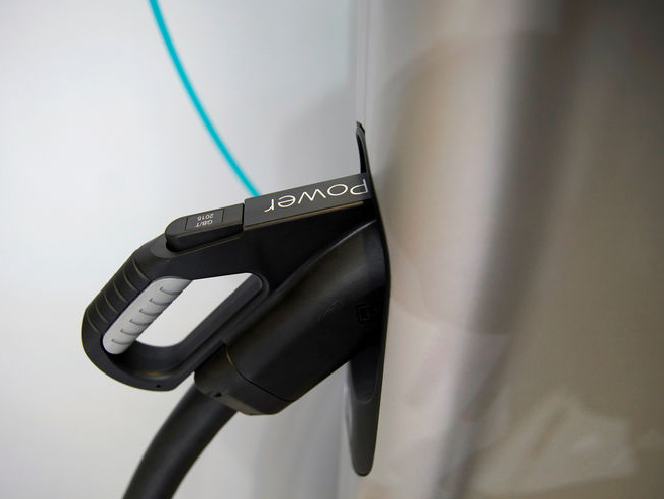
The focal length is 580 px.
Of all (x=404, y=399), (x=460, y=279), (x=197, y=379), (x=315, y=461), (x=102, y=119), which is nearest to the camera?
(x=460, y=279)

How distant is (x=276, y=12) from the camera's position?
45 cm

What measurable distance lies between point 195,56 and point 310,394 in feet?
1.09

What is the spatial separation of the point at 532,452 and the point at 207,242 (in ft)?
0.58

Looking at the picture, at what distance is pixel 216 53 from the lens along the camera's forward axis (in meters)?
0.46

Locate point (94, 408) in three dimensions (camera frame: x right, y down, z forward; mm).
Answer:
(-235, 157, 577)

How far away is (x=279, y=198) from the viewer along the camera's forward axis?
0.98ft

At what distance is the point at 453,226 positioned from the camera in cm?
20

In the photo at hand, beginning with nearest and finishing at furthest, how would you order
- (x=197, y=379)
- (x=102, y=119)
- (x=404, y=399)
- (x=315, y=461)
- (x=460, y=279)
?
(x=460, y=279)
(x=404, y=399)
(x=197, y=379)
(x=102, y=119)
(x=315, y=461)

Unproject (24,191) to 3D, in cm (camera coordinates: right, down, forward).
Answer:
(-26, -5, 49)

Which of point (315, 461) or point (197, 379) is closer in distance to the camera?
point (197, 379)

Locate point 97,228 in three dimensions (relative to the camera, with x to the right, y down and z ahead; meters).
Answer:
(-0.20, -0.02, 0.51)

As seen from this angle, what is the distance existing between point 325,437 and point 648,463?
409mm

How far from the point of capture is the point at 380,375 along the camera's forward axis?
0.26m

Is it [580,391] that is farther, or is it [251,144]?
[251,144]

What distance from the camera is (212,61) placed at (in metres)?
0.46

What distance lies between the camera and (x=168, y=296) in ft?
1.06

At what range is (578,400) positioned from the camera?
0.22 meters

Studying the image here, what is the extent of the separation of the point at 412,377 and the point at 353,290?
50mm

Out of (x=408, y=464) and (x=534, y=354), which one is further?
(x=408, y=464)

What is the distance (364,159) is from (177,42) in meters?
0.23

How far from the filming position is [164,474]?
1.34ft

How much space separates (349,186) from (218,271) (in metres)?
0.08
